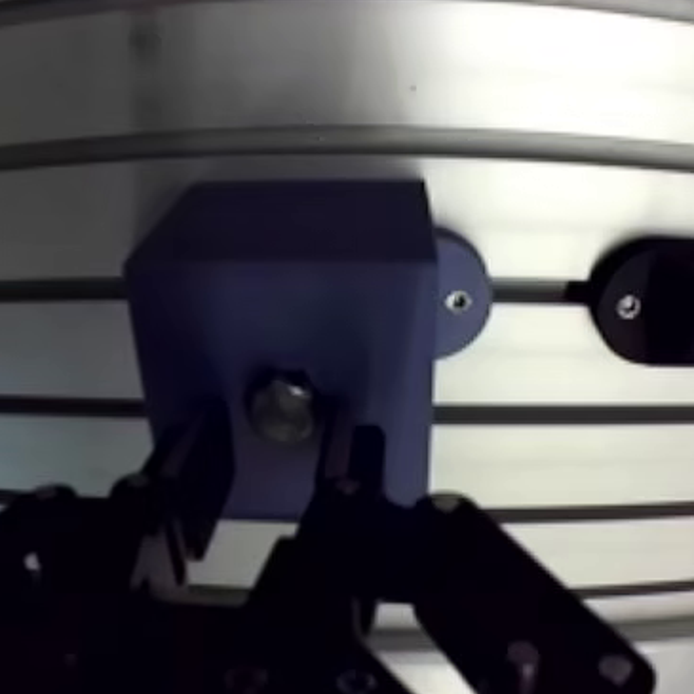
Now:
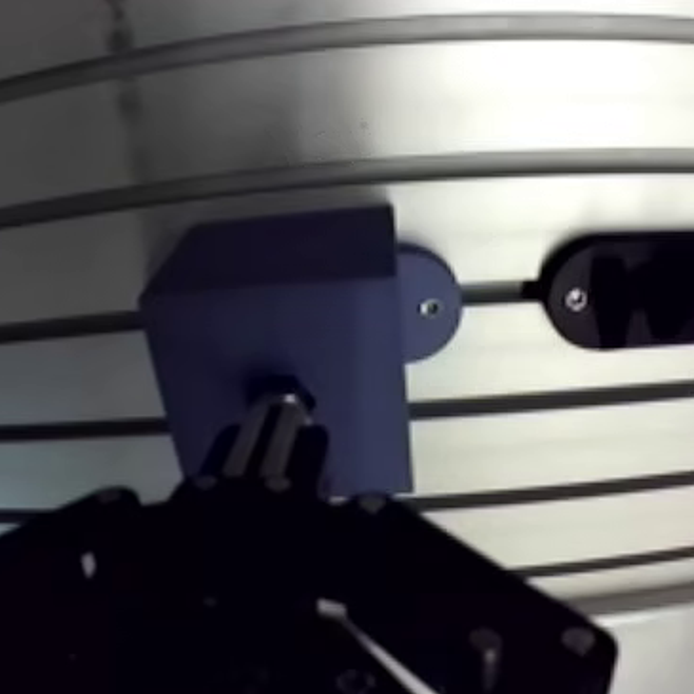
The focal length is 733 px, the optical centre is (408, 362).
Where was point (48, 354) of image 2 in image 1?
[24, 319]
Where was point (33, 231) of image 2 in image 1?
[18, 177]
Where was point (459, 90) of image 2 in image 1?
[524, 59]
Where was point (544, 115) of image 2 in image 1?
[615, 98]
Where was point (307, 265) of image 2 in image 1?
[342, 241]
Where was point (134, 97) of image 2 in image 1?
[149, 33]
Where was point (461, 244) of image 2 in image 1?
[498, 233]
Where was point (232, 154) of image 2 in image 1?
[257, 107]
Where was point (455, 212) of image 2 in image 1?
[496, 196]
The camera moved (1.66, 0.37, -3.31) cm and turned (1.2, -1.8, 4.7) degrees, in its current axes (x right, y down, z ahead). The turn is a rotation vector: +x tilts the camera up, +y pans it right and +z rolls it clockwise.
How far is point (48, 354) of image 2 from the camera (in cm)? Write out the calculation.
Match in image 1: (24, 319)
Lens distortion: too large to triangulate
Depth by eye ≈ 28.1 cm
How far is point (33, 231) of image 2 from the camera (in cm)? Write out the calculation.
Match in image 1: (18, 177)
Lens distortion: too large to triangulate
Depth by eye ≈ 25.5 cm
